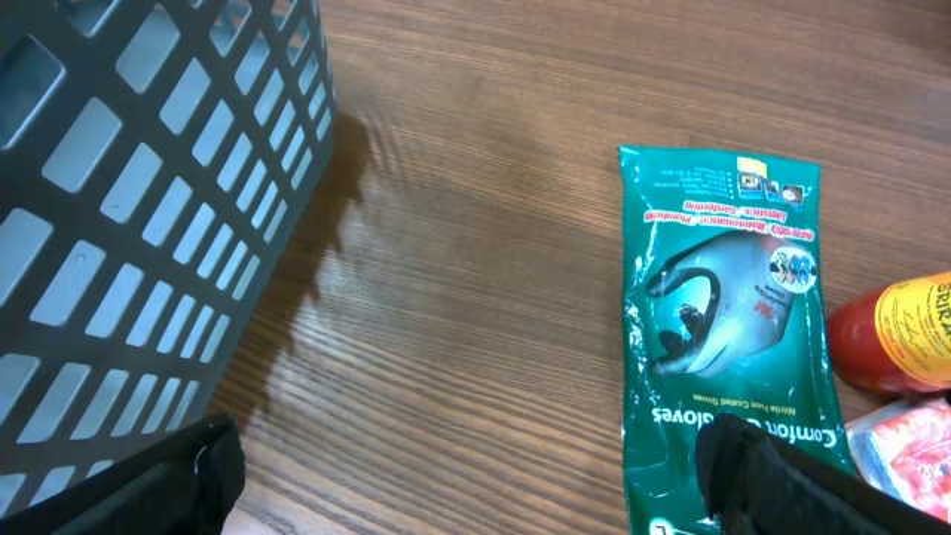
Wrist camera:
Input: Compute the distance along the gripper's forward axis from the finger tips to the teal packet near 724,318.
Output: Estimated 18.5 centimeters.
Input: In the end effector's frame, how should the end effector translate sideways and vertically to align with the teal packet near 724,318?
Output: Go 15.5 centimeters right and 8.7 centimeters down.
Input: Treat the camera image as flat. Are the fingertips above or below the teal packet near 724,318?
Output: In the camera image, the fingertips are below the teal packet near 724,318.
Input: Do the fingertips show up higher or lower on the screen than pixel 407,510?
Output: In the 2D image, the fingertips appear higher than pixel 407,510.
